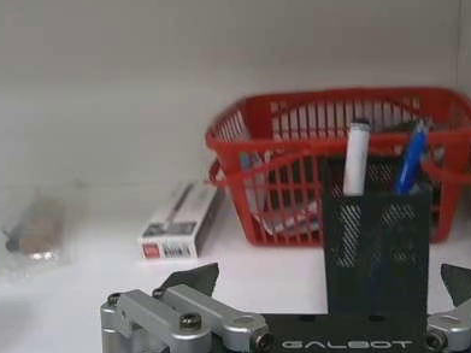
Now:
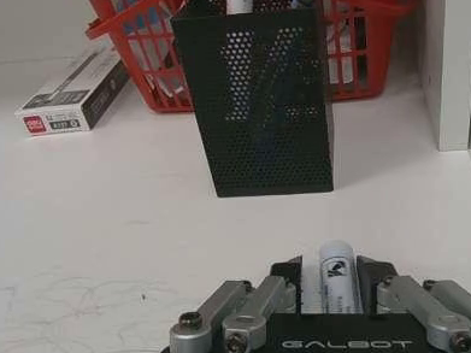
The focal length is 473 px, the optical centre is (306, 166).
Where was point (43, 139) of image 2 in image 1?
[156, 264]
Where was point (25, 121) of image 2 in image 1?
[144, 247]
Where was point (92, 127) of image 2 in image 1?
[199, 255]
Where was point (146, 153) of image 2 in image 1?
[253, 283]
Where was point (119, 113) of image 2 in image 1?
[220, 244]
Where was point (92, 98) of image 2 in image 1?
[200, 230]
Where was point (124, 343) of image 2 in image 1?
out of view
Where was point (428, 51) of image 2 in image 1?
out of view
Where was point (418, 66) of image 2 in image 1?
out of view
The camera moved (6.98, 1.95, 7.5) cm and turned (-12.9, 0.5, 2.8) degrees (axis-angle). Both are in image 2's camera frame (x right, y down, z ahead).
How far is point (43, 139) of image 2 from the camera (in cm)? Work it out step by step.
In image 1: (156, 264)
Lens distortion: small
Without the rotation = (156, 264) rotated by (12.9, -0.5, -2.8) degrees = (157, 163)
Disparity in x = 157 - 43 = 114 px
Pixels from centre = 157 - 306 = -149 px
Depth = (focal length · move right - pixels from centre · move ahead) / disparity = (473 · 6.98 - (-149) · 7.5) / 114 = (3301.54 - (-1117.5)) / 114 = 4419.04 / 114 = 38.8 cm
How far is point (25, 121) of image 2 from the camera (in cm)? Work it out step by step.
In image 1: (144, 247)
Lens distortion: small
Without the rotation = (144, 247) rotated by (12.9, -0.5, -2.8) degrees = (143, 148)
Disparity in x = 143 - 25 = 118 px
Pixels from centre = 143 - 306 = -163 px
Depth = (focal length · move right - pixels from centre · move ahead) / disparity = (473 · 6.98 - (-163) · 7.5) / 118 = (3301.54 - (-1222.5)) / 118 = 4524.04 / 118 = 38.3 cm
